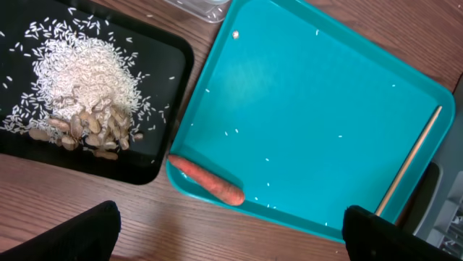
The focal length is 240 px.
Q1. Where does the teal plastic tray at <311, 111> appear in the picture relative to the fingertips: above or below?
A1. above

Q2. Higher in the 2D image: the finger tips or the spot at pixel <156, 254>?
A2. the finger tips

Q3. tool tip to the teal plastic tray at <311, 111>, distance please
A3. 11.3 in

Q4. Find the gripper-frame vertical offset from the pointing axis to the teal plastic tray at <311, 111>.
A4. down by 2.2 in

